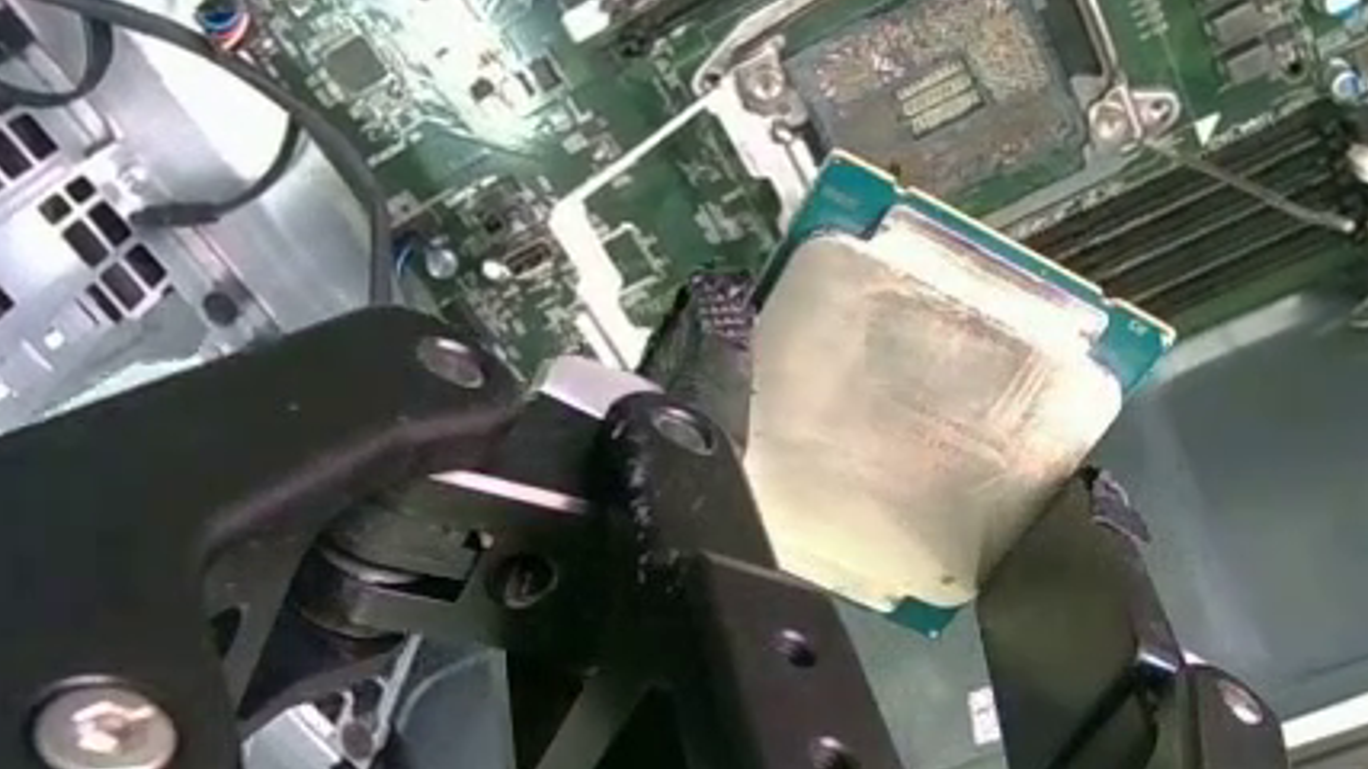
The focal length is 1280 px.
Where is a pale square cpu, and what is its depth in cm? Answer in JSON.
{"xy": [927, 418], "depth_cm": 14.5}
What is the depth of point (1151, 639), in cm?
12.7
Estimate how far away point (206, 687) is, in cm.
6.6
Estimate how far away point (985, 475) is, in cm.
15.0
